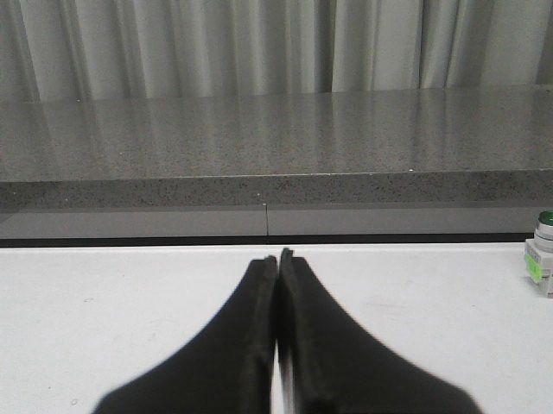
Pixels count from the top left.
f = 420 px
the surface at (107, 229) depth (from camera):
0.57 m
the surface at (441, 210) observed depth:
0.52 m
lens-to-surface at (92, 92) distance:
1.12 m
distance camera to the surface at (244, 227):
0.55 m
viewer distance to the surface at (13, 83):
1.14 m
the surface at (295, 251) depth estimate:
0.53 m
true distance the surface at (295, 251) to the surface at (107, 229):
0.25 m
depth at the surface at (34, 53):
1.08 m
